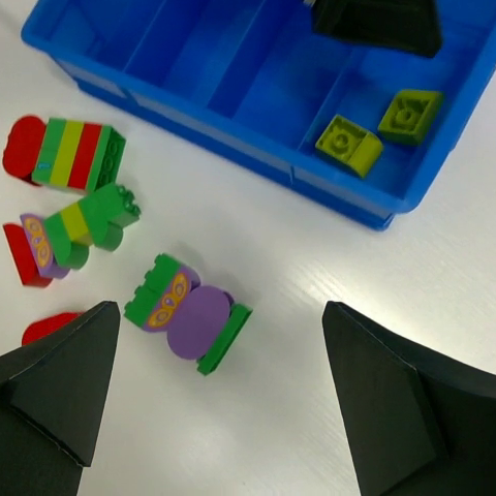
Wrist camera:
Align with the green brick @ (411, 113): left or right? Going by the photo, right.
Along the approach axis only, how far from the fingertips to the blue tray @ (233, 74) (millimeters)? Approximately 251 mm.
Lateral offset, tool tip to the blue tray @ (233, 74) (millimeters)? 10 mm to the right, more or less.
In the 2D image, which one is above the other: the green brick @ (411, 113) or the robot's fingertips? The green brick @ (411, 113) appears above the robot's fingertips in the 2D image.
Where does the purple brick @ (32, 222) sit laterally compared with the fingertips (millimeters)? About 173 mm to the left.
